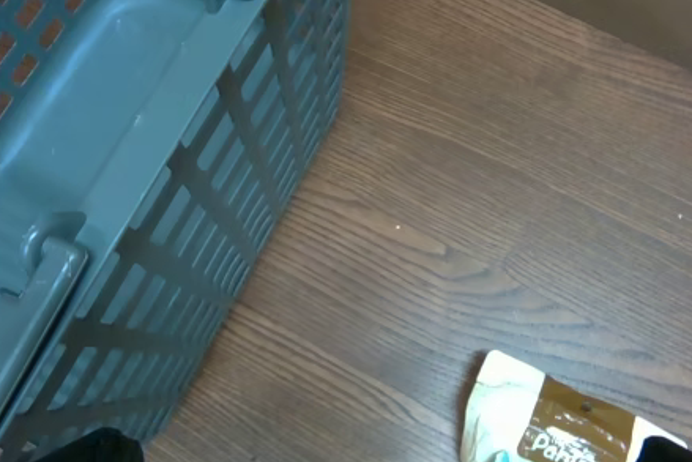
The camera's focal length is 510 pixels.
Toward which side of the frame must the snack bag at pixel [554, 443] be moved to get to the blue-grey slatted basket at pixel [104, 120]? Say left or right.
left
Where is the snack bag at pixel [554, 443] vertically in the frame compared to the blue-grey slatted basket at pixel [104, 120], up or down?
down
